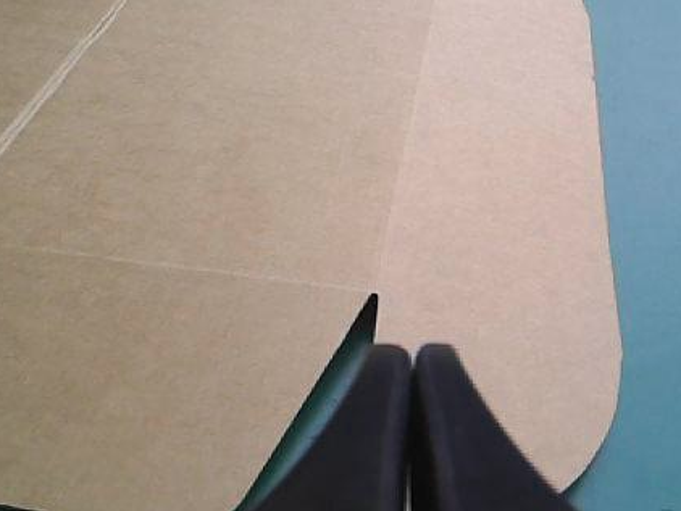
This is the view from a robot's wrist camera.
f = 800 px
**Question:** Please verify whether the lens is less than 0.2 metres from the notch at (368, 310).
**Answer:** No

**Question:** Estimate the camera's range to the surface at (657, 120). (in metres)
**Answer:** Approx. 0.43 metres

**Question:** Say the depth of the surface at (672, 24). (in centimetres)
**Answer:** Approx. 51 centimetres

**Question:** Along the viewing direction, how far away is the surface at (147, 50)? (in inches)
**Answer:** Approx. 17 inches

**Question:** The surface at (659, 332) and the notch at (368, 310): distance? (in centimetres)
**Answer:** Approx. 12 centimetres

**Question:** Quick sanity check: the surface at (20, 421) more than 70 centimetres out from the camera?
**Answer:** No

